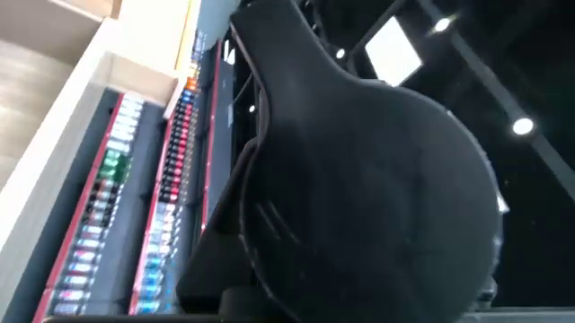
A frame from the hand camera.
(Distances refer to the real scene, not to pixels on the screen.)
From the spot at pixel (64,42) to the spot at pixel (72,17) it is 3 inches.
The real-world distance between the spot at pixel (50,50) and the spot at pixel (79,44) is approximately 3 inches.
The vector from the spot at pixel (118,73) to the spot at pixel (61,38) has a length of 5 inches.
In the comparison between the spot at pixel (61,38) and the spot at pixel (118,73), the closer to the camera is the spot at pixel (61,38).
